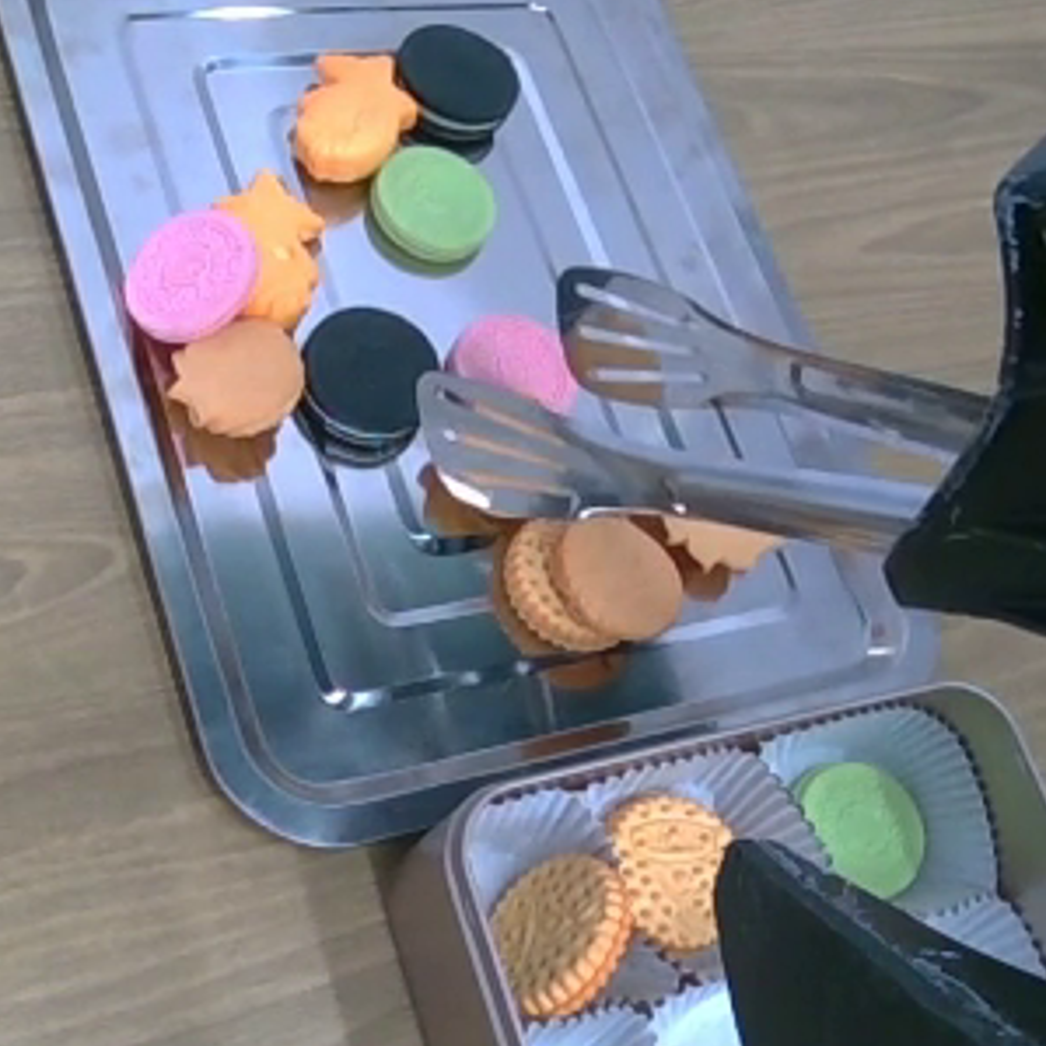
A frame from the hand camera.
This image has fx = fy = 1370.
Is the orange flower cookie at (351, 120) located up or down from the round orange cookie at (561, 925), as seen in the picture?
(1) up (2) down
(1)
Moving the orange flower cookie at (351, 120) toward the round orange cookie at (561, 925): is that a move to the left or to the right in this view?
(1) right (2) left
(1)
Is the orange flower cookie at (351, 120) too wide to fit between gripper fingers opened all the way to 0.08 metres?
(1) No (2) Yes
(1)
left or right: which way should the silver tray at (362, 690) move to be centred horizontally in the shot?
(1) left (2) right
(2)
